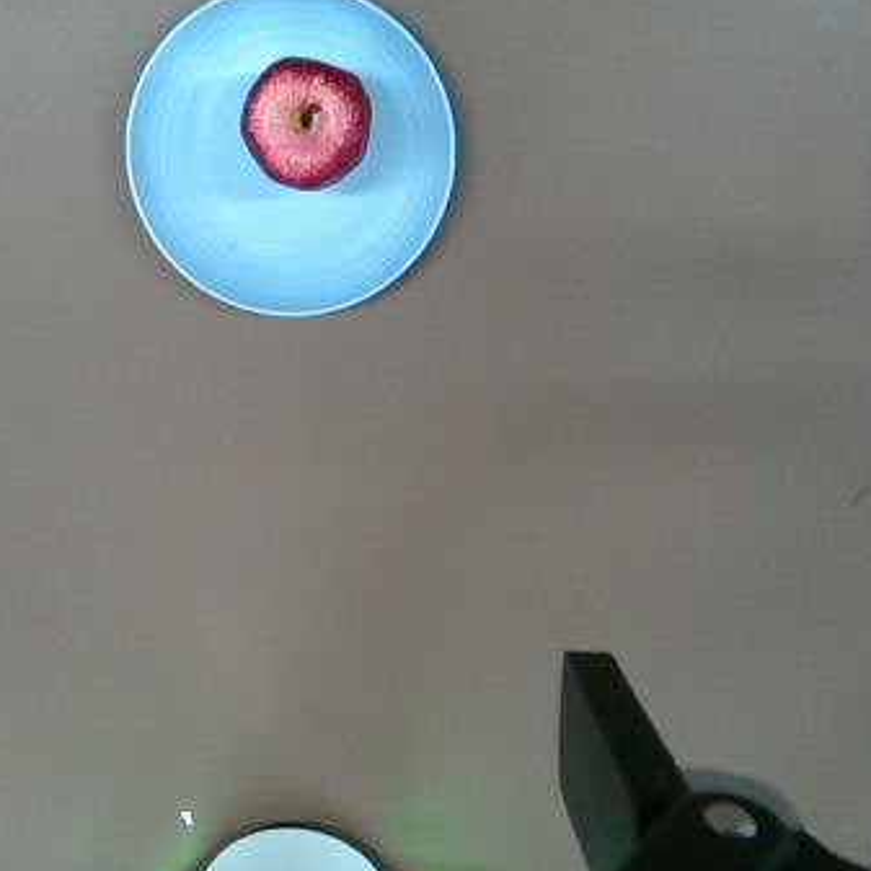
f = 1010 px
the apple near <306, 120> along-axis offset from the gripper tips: 40 centimeters
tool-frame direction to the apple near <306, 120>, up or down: up
